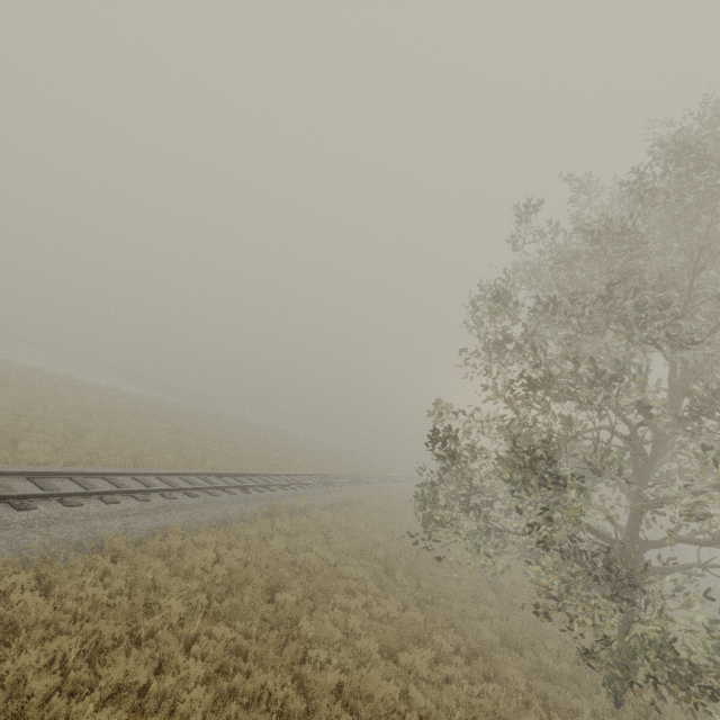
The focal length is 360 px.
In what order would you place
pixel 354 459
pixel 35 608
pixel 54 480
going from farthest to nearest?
pixel 354 459 → pixel 54 480 → pixel 35 608

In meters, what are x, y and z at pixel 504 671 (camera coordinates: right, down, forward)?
(3.70, 7.96, 9.21)

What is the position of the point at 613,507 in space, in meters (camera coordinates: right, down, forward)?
(5.03, 2.93, 7.13)

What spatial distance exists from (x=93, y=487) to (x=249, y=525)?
5.31 m

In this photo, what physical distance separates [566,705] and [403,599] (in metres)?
4.84

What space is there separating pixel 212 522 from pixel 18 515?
5.31 metres

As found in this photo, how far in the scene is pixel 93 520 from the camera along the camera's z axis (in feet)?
31.3

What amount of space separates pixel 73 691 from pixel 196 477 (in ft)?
35.9

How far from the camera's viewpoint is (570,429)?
28.9 ft

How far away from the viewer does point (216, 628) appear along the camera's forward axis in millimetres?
7219

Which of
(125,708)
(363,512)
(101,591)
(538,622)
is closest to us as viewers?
(125,708)

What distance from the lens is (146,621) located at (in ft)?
23.2

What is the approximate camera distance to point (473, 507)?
42.5 ft

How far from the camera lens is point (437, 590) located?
504 inches

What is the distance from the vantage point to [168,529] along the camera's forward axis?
35.2 ft

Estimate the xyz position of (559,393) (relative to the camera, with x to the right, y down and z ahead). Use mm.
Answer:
(4832, 803, 8711)

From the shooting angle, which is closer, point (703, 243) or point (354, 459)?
point (703, 243)

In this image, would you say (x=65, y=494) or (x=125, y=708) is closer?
(x=125, y=708)

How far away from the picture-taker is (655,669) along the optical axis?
271 inches

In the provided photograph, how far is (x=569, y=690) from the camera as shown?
31.9 ft

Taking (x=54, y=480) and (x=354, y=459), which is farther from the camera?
(x=354, y=459)
